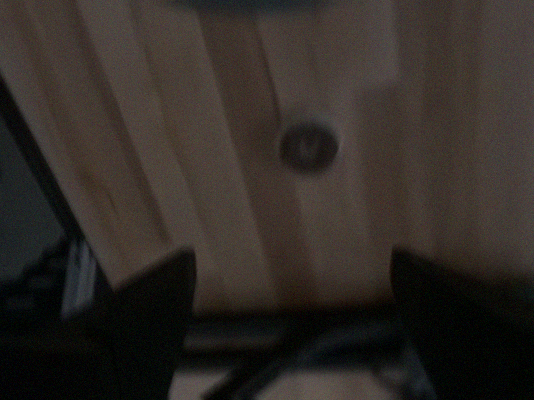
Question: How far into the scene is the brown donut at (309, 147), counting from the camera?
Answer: Approximately 0.272 m

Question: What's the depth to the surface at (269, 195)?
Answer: Approximately 0.313 m

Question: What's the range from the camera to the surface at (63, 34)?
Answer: Approximately 0.281 m

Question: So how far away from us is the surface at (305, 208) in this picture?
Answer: Approximately 0.313 m

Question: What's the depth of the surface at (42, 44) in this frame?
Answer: Approximately 0.288 m

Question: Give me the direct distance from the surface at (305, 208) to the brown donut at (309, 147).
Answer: Approximately 0.063 m

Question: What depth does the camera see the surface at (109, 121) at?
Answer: Approximately 0.308 m

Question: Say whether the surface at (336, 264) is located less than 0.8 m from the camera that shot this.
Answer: Yes

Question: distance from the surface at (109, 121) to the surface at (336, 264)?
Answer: Approximately 0.237 m

